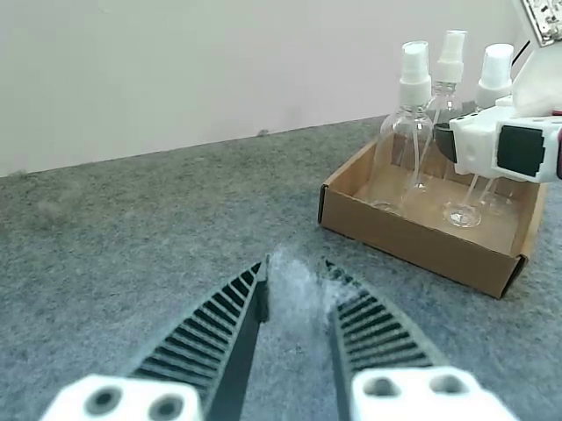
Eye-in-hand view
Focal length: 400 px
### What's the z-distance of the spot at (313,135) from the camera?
494 mm

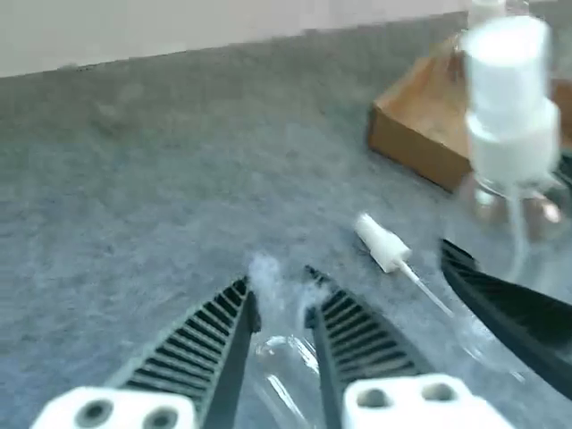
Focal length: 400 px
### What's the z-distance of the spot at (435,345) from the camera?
248 mm

